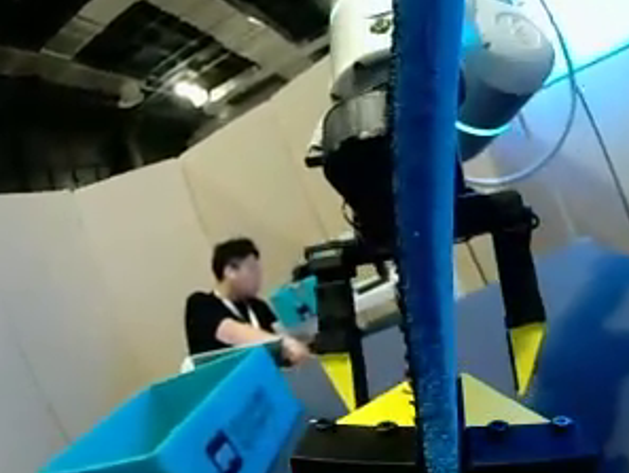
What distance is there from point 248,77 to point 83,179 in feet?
8.889

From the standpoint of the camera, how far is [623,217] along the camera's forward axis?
177.0 centimetres

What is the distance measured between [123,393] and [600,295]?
93.87 inches

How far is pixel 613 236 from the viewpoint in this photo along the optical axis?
5.934ft

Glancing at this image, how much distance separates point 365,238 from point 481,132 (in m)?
0.220

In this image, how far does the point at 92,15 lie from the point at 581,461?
5.418m

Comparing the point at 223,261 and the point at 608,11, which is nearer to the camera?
the point at 608,11

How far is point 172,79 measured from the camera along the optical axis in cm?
596.0

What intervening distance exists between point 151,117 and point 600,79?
630.0 cm

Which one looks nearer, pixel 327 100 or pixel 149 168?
pixel 327 100

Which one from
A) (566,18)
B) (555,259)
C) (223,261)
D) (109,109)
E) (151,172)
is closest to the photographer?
(555,259)

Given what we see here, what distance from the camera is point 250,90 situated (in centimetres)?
616.7

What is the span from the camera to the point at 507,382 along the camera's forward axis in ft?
1.653

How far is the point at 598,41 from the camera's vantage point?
124.1 centimetres

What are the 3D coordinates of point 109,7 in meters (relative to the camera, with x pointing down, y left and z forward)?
(-2.364, 2.460, 4.143)

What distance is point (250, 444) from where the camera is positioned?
582 millimetres

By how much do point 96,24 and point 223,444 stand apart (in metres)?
5.201

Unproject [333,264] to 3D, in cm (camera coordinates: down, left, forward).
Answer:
(1.6, -1.1, 26.7)

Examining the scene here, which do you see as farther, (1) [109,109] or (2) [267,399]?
(1) [109,109]

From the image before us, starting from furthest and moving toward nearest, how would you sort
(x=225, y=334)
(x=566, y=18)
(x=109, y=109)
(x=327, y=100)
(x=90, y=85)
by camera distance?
(x=109, y=109)
(x=90, y=85)
(x=327, y=100)
(x=225, y=334)
(x=566, y=18)

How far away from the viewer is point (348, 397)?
23.7 cm

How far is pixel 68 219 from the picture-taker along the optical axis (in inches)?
92.71

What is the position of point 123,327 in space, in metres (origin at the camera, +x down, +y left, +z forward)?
(0.517, 1.124, 2.389)
